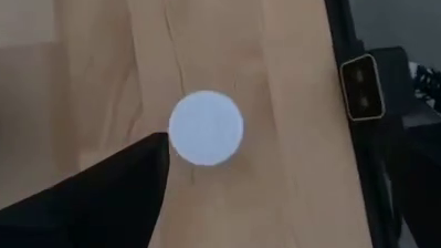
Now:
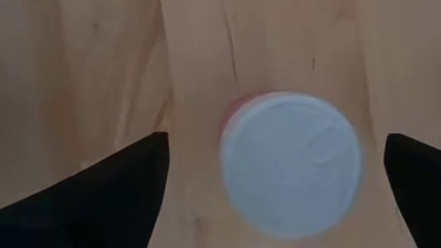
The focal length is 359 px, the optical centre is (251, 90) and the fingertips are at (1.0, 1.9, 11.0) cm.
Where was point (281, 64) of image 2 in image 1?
[214, 85]
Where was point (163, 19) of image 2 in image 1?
[135, 59]
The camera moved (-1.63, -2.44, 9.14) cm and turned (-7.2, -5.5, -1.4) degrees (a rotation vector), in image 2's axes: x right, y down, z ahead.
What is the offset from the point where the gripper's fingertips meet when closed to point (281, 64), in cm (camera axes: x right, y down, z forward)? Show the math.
Same point in image 1: (214, 85)
Lens distortion: small
Without the rotation = (214, 85) rotated by (7.2, 5.5, 1.4) degrees = (249, 39)
Shift in x = 249 - 281 = -32 px
Pixels from centre = 249 - 251 = -2 px
Depth = (focal length × move right - pixels from centre × move ahead) / shift = (359 × (-1.63) - (-2) × 9.14) / (-32) = (-585.17 - (-18.28)) / (-32) = -566.89 / (-32) = 17.7 cm
Right of the camera = (x - centre x) × depth / focal length = (281 - 251) × 17.7 / 359 = 1.5 cm
Down from the camera = (y - centre y) × depth / focal length = (64 - 90) × 17.7 / 359 = -1.3 cm
From the fingertips = (right, down, depth) - fingertips = (1.5, -1.3, 17.7) - (1.0, 1.9, 11.0) = (0.5, -3.2, 6.7) cm
Is that point where the fingertips would close? no
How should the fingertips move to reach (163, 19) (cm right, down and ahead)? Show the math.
Same point in image 1: (135, 59)
Lens distortion: small
Without the rotation = (135, 59) rotated by (7.2, 5.5, 1.4) degrees = (172, 12)
Shift in x = 172 - 163 = 9 px, too small to triangulate
Estimated depth ≈ 16.7 cm
Right of the camera = (x - centre x) × depth / focal length = (163 - 251) × 16.7 / 359 = -4.1 cm
Down from the camera = (y - centre y) × depth / focal length = (19 - 90) × 16.7 / 359 = -3.3 cm
From the fingertips = (right, down, depth) - fingertips = (-4.1, -3.3, 16.7) - (1.0, 1.9, 11.0) = (-5.1, -5.2, 5.7) cm
Is that point where the fingertips would close? no
